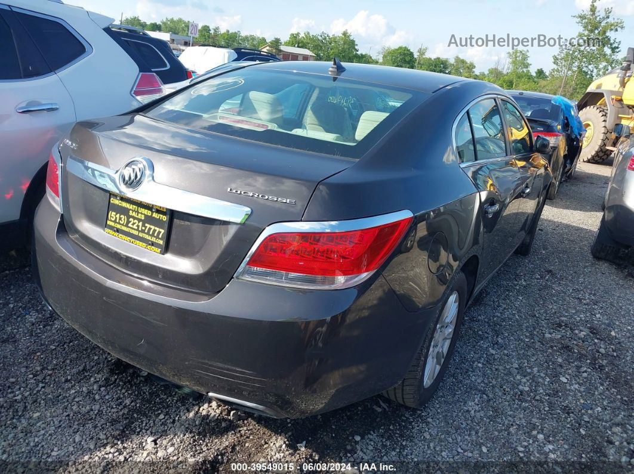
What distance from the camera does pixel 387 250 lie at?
188cm

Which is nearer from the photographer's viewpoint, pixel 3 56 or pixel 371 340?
pixel 371 340

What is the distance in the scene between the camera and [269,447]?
2.30m

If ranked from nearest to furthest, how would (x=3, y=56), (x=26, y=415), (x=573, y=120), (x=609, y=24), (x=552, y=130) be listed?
1. (x=26, y=415)
2. (x=3, y=56)
3. (x=552, y=130)
4. (x=573, y=120)
5. (x=609, y=24)

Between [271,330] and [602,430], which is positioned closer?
[271,330]

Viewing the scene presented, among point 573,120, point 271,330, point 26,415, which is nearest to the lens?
point 271,330

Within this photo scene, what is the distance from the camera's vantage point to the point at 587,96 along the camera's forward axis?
1459 centimetres

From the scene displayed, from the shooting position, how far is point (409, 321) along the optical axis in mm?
2102

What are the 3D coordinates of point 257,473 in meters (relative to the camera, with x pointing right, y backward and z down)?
(-0.25, -2.16, 0.98)

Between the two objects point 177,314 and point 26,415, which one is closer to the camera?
point 177,314

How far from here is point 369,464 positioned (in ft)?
7.51

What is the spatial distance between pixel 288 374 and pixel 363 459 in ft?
2.48

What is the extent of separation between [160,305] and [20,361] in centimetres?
132

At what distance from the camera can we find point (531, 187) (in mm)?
4023

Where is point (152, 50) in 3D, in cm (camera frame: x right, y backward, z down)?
(-177, -561, -200)

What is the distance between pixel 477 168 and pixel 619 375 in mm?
1692

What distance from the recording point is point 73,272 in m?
2.12

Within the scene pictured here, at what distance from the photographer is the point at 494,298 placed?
426 cm

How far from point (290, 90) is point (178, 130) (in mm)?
777

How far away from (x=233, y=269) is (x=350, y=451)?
1088mm

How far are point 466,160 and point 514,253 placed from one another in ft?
10.2

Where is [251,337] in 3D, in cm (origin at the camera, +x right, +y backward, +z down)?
(-23, -180, 35)

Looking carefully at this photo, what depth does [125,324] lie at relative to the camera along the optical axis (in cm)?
198
